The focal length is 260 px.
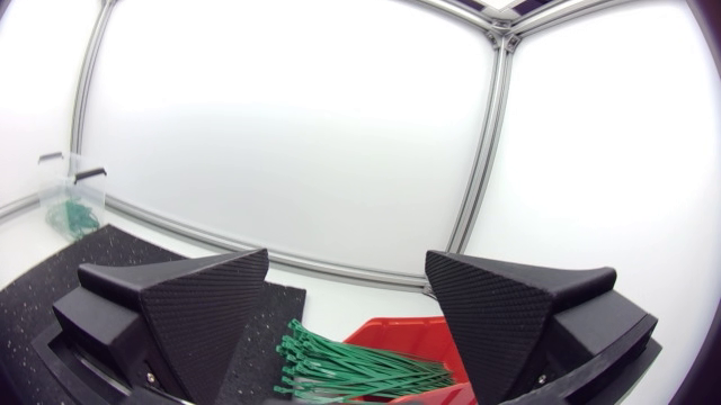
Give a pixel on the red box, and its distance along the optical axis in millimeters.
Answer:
(419, 335), 346 millimeters

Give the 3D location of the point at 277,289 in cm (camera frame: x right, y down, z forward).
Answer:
(-15.6, 21.6, 51.1)

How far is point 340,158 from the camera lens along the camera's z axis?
2.015 feet

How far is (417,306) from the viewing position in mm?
583

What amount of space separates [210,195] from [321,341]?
1.643 ft

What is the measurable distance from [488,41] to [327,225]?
2.252ft

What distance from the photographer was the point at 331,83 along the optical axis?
1.880 ft

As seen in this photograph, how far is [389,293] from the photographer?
62.5 cm

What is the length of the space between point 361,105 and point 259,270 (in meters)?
0.551

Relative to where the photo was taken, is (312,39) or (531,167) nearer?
(531,167)

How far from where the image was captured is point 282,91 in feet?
1.871

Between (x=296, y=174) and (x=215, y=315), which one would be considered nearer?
(x=215, y=315)

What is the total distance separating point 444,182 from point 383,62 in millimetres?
344

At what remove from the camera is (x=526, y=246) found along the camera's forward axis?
1.343ft

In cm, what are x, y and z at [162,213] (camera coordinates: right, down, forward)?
(-56.0, 7.0, 61.7)

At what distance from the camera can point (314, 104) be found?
1.910 feet

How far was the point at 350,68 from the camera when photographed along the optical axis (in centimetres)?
56.6
